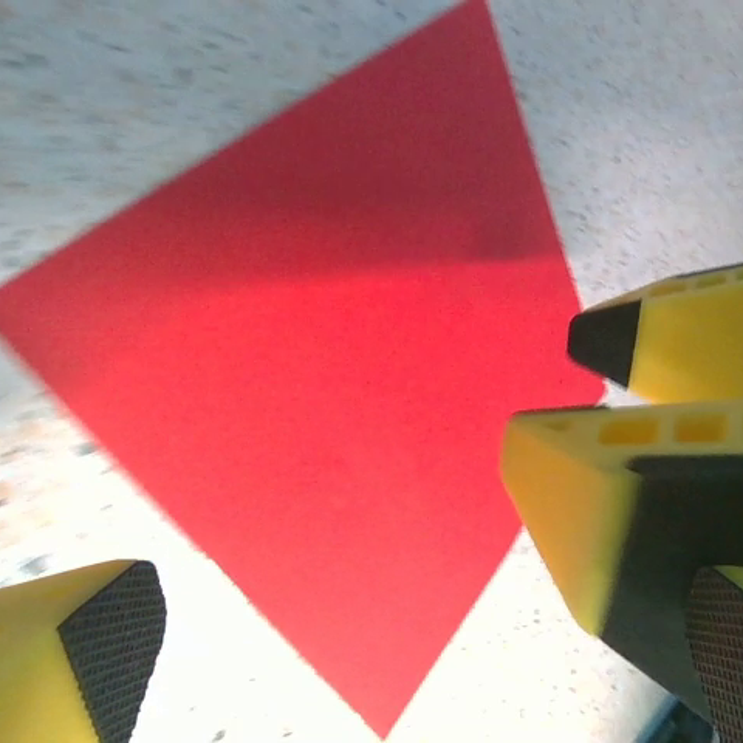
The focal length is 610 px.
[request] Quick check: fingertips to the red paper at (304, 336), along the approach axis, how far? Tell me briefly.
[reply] Still 8.9 centimeters.
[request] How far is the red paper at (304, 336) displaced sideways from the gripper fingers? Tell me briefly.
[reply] 3.5 centimeters to the left.
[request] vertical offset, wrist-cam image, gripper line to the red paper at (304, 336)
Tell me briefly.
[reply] A correction of 0.4 centimeters up.
